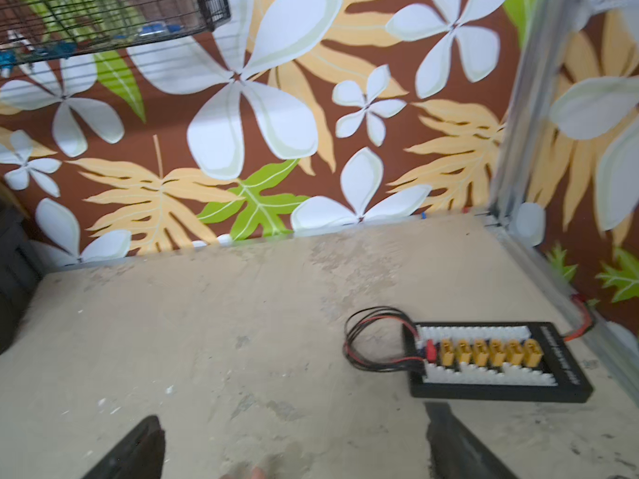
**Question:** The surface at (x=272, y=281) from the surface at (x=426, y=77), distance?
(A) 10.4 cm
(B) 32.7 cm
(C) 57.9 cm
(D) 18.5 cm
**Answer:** (B) 32.7 cm

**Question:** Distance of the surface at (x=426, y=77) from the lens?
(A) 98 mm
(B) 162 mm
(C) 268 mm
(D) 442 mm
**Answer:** (D) 442 mm

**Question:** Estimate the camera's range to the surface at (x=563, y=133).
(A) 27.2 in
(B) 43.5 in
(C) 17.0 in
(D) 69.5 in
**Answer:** (C) 17.0 in

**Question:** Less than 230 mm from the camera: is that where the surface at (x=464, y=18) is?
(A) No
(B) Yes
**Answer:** (A) No

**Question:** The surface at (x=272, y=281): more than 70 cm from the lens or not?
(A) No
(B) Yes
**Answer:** (A) No

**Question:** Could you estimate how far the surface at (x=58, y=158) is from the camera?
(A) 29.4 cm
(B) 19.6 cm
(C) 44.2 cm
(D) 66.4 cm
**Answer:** (C) 44.2 cm

